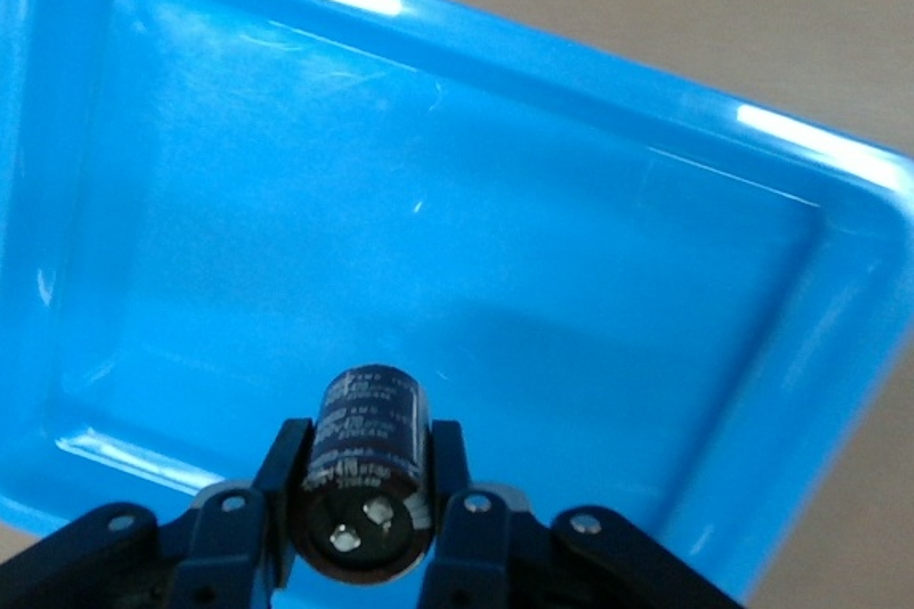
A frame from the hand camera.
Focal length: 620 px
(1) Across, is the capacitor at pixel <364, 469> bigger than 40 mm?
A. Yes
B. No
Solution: B. No
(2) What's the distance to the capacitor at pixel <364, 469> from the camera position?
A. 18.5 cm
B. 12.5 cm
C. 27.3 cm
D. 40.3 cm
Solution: B. 12.5 cm
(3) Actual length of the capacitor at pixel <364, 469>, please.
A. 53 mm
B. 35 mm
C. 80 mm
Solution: A. 53 mm
